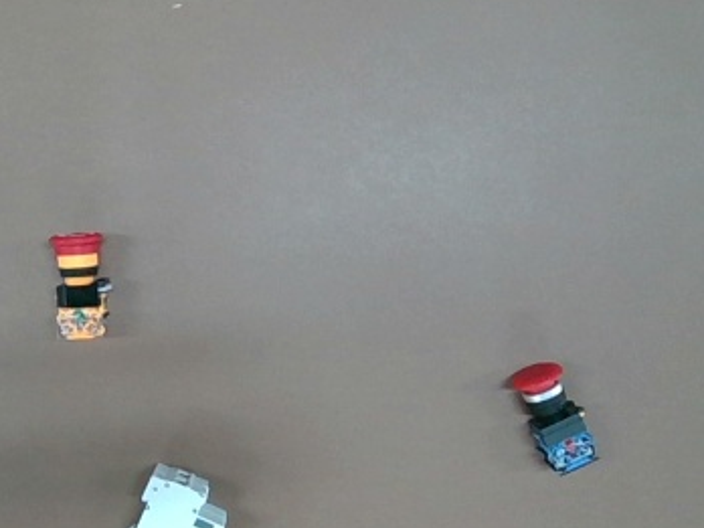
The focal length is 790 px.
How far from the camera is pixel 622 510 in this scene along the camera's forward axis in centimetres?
63.0

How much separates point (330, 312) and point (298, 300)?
2.6 centimetres

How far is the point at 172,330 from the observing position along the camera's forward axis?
58.7cm

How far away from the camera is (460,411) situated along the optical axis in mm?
613

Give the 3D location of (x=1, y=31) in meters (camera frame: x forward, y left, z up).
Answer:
(0.565, 0.261, 0.174)

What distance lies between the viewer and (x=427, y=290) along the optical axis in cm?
60.7

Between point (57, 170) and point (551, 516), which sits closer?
point (57, 170)

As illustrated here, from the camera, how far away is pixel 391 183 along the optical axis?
601 mm

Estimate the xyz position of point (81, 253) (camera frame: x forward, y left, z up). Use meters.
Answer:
(0.547, 0.194, 0.008)

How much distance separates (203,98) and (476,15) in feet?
0.69

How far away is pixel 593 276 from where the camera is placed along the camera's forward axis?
24.40 inches

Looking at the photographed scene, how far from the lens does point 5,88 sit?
56.7 centimetres

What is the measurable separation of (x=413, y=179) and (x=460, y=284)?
87mm

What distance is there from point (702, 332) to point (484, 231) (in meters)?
0.19

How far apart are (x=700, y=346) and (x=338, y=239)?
291 mm

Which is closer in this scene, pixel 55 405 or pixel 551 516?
pixel 55 405

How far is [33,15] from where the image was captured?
0.57 m

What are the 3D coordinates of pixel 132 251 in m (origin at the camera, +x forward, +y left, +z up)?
(0.581, 0.166, 0.009)

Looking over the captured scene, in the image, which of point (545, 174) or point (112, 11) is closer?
point (112, 11)

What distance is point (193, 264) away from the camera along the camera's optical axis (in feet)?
1.93

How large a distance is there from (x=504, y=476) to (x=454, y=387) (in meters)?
0.08
